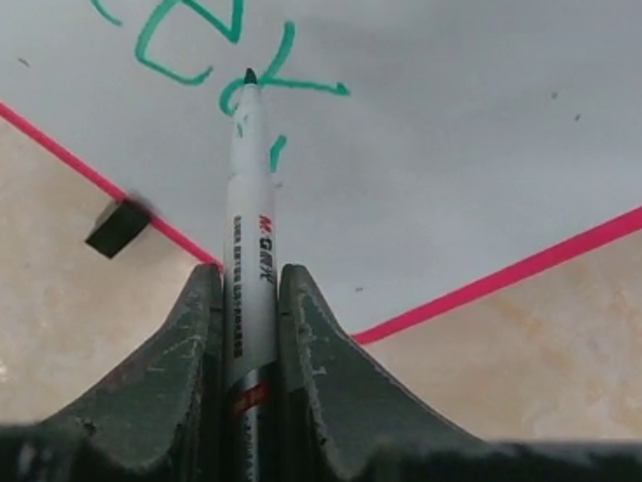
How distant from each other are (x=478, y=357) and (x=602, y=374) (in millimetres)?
63

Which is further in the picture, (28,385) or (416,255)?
(28,385)

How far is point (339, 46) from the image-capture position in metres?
0.19

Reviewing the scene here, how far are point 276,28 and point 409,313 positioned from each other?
0.12 meters

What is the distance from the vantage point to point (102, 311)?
1.058 ft

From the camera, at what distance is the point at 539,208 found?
0.21 meters

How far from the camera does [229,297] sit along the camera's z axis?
4.73 inches

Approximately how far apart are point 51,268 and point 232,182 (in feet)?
0.62

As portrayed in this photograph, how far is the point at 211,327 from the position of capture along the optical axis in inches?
4.17

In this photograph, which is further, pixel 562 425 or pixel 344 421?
pixel 562 425

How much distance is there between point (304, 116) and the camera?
21.9 cm

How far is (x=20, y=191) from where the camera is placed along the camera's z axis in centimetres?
30.4

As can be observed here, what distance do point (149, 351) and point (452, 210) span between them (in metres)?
0.15

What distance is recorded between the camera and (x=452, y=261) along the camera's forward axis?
0.808 ft

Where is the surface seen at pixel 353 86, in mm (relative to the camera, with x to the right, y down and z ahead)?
(9, -42, 204)

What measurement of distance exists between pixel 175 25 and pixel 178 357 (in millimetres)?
139

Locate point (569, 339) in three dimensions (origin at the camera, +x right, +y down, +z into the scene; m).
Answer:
(0.115, 0.045, 0.363)

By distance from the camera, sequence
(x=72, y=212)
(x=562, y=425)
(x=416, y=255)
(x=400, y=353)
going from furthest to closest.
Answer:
(x=562, y=425)
(x=400, y=353)
(x=72, y=212)
(x=416, y=255)

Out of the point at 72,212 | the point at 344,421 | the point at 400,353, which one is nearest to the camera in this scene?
the point at 344,421

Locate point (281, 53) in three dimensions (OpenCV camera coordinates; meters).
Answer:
(-0.011, -0.051, 0.203)

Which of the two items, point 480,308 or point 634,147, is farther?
point 480,308

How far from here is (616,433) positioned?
0.38m

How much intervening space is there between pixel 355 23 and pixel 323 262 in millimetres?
105
